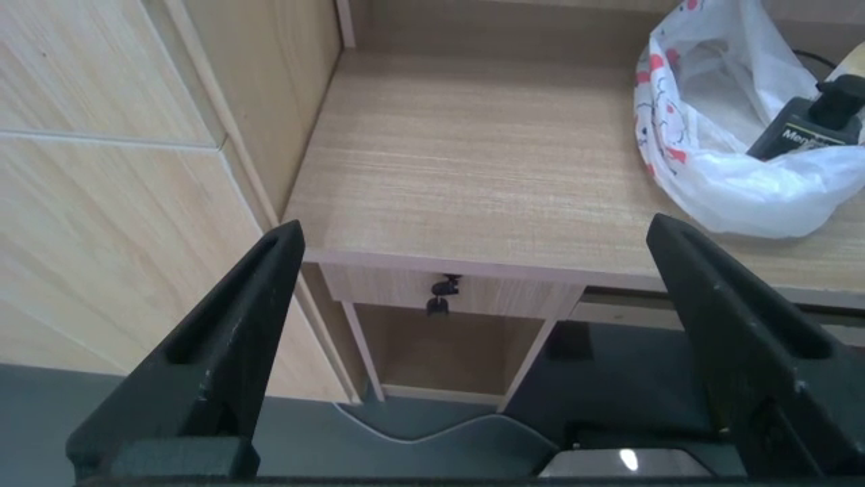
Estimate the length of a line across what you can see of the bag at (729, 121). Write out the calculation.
Actual size: about 27.6 cm
Edges: (657, 26), (812, 230)
Apparent size = sqrt((812 - 657)^2 + (230 - 26)^2) = 256 px
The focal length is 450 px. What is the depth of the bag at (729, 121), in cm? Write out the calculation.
Depth = focal length * actual size / apparent size = 450 * 27.6 / 256 = 48.5 cm
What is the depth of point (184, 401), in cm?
7.2
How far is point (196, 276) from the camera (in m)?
0.512
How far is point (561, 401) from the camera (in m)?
1.030
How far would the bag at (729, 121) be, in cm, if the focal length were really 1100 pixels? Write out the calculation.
Depth = focal length * actual size / apparent size = 1100 * 27.6 / 256 = 118.6 cm
